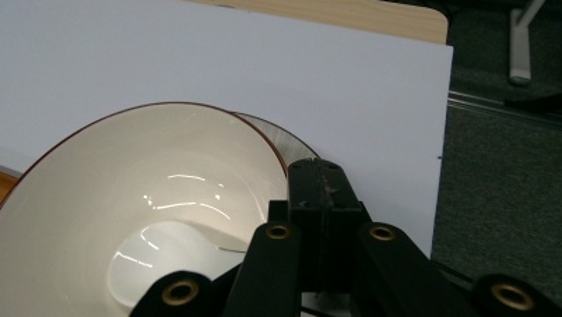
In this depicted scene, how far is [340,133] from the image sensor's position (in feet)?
0.707

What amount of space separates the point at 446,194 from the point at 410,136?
2.677 ft

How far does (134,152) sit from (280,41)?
0.179 meters

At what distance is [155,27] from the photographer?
0.976 feet

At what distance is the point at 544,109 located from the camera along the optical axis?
40.72 inches

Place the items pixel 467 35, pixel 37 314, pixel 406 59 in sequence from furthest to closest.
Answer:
1. pixel 467 35
2. pixel 406 59
3. pixel 37 314

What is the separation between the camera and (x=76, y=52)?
284 millimetres

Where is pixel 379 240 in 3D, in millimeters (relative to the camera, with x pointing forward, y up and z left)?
(69, -19, -23)

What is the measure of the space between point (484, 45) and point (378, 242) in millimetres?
1550

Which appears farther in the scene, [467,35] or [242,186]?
[467,35]

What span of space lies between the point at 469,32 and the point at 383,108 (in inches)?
56.04

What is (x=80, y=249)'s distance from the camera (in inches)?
5.52

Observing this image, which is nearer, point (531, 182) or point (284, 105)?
point (284, 105)

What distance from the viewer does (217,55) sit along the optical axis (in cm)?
26.9

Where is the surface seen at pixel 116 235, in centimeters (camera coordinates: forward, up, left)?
(15.6, -4.0, 8.5)

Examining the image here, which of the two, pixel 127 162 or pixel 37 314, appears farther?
pixel 127 162

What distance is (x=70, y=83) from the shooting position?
0.260 metres

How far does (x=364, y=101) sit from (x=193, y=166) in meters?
0.139

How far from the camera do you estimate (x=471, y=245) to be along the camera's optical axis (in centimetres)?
82.0

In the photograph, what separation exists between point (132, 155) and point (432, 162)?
18.0 centimetres

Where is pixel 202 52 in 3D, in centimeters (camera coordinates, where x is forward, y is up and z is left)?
(27.2, 9.5, 7.1)

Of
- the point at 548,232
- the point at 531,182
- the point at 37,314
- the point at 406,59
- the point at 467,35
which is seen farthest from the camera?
the point at 467,35

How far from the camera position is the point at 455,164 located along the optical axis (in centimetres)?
96.4
